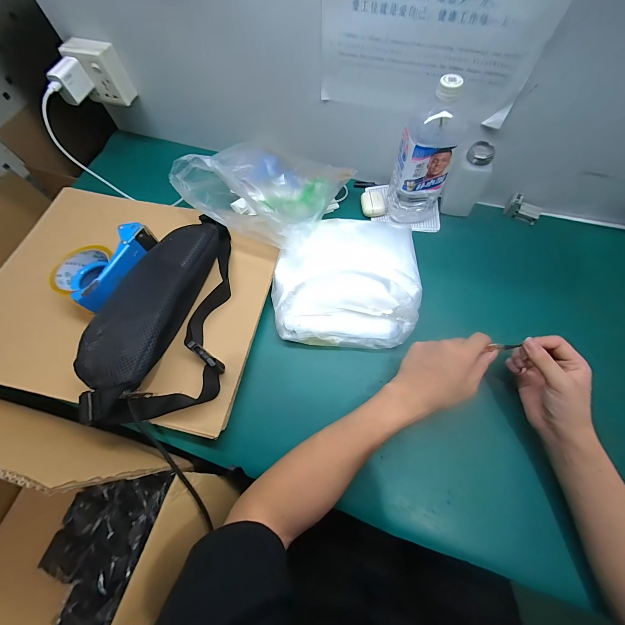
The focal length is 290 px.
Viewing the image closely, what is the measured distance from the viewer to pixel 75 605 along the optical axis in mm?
462

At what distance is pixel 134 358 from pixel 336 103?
51.0cm

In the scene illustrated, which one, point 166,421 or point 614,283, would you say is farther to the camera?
point 614,283

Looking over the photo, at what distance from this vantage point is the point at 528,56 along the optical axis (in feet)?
1.22

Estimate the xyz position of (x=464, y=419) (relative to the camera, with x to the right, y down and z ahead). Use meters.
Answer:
(0.216, 0.152, 0.407)

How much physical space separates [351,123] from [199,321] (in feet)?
1.43

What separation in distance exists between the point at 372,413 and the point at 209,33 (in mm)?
666

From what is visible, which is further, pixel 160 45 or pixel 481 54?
pixel 160 45

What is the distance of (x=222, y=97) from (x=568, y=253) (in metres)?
0.72

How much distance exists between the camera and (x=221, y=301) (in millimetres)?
470

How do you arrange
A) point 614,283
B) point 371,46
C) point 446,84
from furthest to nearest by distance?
point 614,283 → point 371,46 → point 446,84

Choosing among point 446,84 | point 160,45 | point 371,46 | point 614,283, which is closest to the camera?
point 446,84

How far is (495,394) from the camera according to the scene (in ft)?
1.37

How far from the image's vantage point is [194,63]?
1.757 feet

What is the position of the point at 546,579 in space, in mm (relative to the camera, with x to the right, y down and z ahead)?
(274, 313, 336)

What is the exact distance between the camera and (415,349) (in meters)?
0.38

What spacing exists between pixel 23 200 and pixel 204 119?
29.32 inches

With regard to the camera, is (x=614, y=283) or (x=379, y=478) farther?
(x=614, y=283)

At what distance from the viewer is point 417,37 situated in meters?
0.39

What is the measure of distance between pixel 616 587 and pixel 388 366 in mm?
324

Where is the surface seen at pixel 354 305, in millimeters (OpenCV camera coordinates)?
(67, -11, 460)

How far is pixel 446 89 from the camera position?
373mm

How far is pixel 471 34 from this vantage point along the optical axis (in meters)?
0.37
